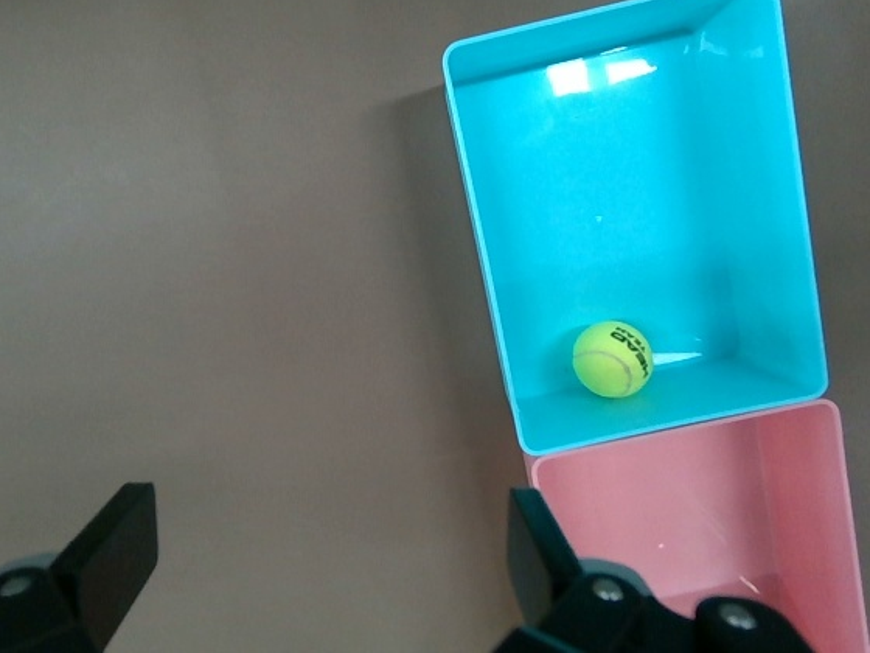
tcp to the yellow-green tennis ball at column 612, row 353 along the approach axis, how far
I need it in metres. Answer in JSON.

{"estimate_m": 0.336}

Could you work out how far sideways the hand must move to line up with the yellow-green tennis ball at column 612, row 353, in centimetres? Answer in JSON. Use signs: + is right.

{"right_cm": 21.2}

